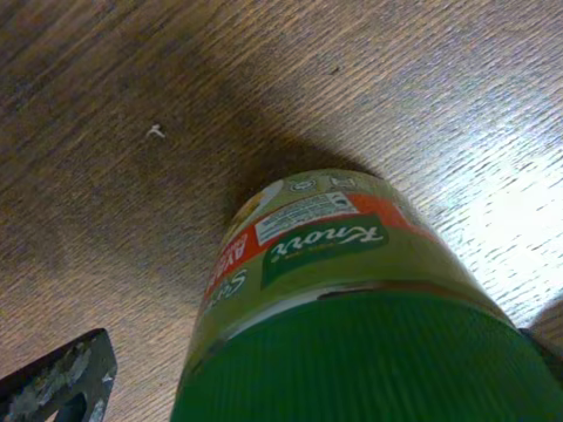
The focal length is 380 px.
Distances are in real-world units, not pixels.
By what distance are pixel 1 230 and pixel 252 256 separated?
0.09 metres

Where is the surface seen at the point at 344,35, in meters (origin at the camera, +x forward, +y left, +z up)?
(0.097, -0.016, 0.045)

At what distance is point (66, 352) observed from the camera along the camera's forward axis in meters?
0.08

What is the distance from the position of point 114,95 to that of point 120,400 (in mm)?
113

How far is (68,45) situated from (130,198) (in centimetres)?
4.2

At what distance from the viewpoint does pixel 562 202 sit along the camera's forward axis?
117mm

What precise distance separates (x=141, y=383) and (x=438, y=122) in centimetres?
13.8

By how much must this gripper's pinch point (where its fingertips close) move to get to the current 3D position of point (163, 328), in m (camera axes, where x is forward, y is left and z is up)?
(0.040, 0.048, -0.006)

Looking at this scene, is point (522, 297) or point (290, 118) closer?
point (290, 118)

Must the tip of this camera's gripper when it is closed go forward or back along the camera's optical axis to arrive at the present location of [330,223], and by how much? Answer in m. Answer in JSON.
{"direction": "back", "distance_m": 0.022}

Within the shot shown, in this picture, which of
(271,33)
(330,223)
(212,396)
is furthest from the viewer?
(271,33)

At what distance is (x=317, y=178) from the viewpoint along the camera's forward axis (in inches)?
3.78

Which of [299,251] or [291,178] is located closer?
[299,251]

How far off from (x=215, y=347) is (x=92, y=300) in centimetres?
8.9

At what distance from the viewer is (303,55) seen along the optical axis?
0.325ft

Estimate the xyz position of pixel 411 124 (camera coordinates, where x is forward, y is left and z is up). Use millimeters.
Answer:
(106, -37, 25)

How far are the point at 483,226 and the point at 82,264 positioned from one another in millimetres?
129

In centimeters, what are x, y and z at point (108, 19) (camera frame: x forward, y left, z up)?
(9.6, 4.2, 4.7)

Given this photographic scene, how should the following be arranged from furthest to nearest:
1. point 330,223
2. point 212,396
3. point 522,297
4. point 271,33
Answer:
point 522,297
point 271,33
point 330,223
point 212,396

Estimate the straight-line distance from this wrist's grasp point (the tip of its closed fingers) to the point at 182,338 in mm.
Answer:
60

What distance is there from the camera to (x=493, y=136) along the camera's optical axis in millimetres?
108

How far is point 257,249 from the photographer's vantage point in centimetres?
7.5

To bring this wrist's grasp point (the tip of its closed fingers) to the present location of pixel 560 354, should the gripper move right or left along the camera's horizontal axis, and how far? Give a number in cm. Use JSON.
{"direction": "right", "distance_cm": 4.9}

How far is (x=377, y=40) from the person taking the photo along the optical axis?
0.319 ft

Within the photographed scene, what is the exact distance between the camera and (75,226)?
0.389 feet

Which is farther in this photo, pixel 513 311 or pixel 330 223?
pixel 513 311

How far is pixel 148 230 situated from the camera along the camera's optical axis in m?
0.12
